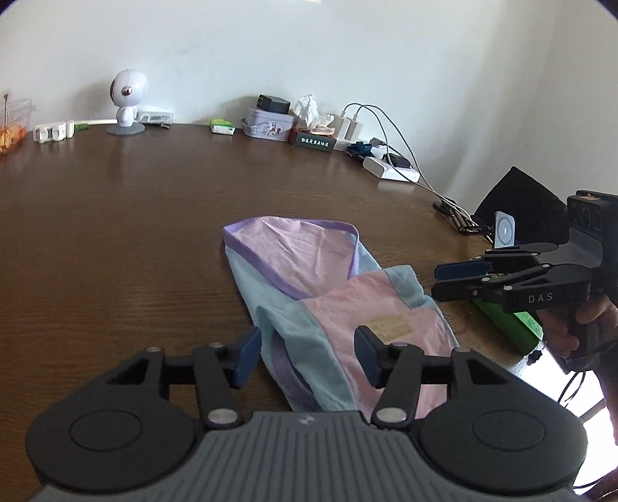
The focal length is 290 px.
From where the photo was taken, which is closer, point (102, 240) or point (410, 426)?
point (410, 426)

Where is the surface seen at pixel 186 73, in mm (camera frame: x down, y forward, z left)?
(-425, 511, 281)

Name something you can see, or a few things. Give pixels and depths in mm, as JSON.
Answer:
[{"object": "table", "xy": [115, 251], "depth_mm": 232}, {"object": "garment", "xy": [328, 297], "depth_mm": 249}]

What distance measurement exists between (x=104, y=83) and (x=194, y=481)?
73.6 centimetres

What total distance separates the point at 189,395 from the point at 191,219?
205 millimetres

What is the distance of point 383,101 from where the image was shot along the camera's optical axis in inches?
29.09

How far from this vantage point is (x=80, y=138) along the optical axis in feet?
1.295

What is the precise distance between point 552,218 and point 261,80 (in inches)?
38.42

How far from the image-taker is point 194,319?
0.211 meters

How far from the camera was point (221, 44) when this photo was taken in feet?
1.623

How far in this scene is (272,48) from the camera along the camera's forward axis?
545mm

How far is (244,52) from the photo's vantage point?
1.735 feet

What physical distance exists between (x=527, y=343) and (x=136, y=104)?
783 mm

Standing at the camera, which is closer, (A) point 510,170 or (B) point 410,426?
(B) point 410,426

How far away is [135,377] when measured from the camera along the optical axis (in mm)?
76

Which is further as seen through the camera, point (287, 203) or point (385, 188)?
point (385, 188)

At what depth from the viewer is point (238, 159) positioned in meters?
0.480

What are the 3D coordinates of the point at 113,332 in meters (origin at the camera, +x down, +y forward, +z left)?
(0.053, 0.174, 0.146)
